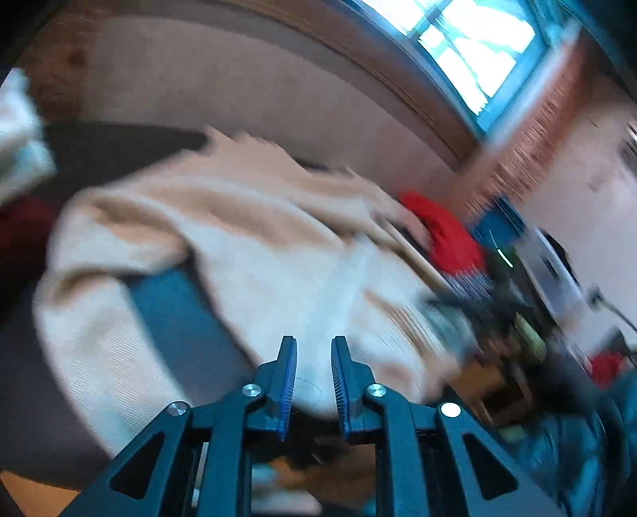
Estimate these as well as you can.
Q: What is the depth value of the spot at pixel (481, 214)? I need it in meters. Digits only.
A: 0.941
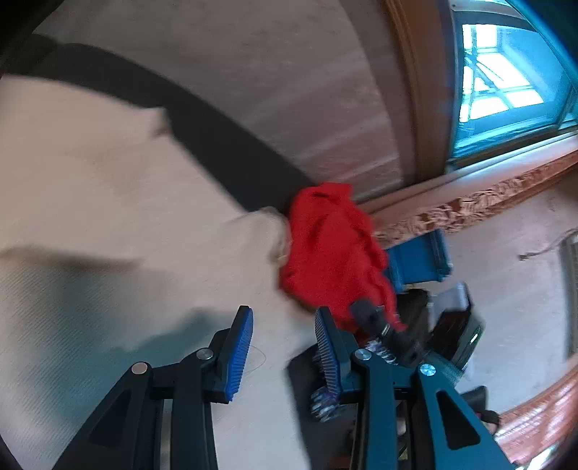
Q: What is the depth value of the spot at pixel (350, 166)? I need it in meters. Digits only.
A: 0.509
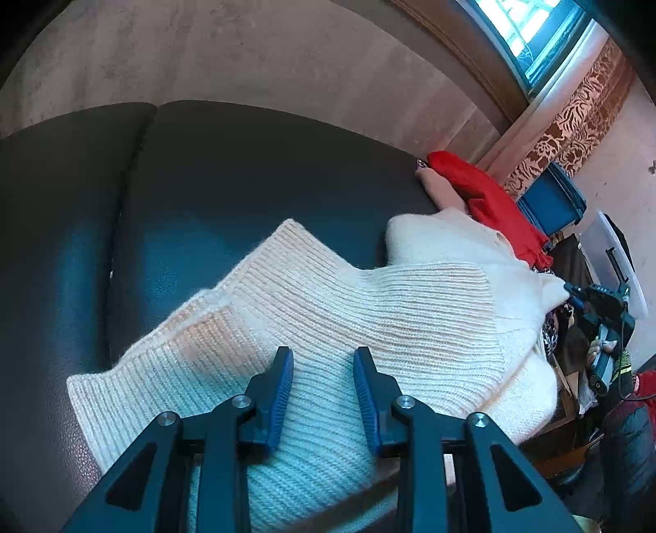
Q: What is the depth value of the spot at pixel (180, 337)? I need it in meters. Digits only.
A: 0.106
